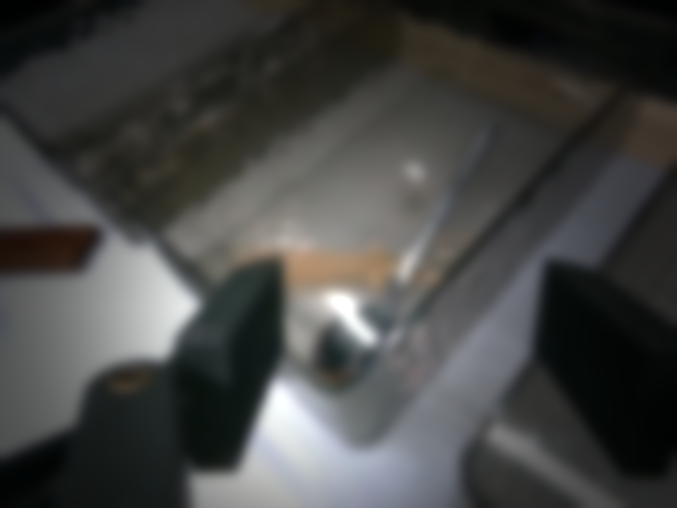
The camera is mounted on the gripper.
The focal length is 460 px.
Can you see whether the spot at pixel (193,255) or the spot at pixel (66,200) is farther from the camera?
The spot at pixel (66,200)
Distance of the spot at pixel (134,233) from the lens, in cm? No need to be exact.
Roughly 29 cm
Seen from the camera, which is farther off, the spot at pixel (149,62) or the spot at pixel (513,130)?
The spot at pixel (149,62)
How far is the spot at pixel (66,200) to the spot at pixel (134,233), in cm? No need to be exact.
Roughly 8 cm
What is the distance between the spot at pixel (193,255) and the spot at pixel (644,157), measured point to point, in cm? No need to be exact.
Roughly 28 cm
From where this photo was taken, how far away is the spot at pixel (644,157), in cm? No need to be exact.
Roughly 28 cm
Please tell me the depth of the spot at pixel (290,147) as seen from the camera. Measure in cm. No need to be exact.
Roughly 29 cm
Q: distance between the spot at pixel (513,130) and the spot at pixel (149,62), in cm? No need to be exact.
Roughly 30 cm
